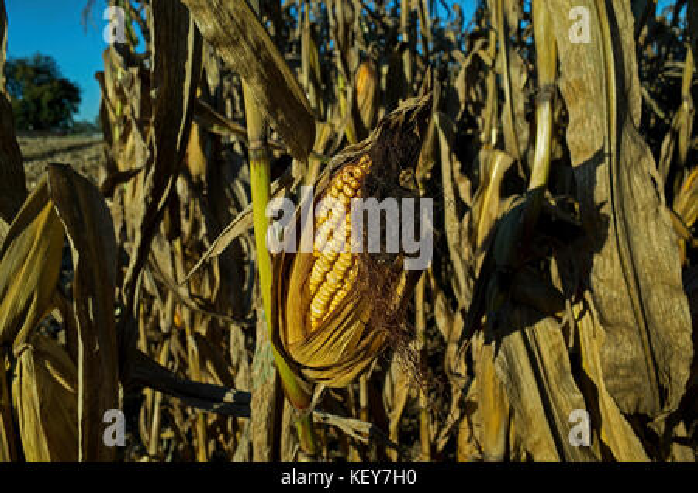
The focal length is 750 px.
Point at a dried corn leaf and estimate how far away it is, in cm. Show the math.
Location: (92, 304)
Edges: (70, 168), (104, 459)
Size in the image = sqrt((104 - 70)^2 + (459 - 168)^2) = 293 px
Actual size ≈ 25.7 cm
Depth = focal length * actual size / size in the image = 750 * 25.7 / 293 = 65.8 cm
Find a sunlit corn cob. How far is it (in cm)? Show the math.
Location: (343, 275)
Edges: (312, 380), (405, 104)
Size in the image = sqrt((405 - 312)^2 + (380 - 104)^2) = 291 px
Actual size ≈ 23.7 cm
Depth = focal length * actual size / size in the image = 750 * 23.7 / 291 = 61.1 cm
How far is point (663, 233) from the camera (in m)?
0.727
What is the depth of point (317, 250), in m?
0.590
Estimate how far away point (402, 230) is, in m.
0.611
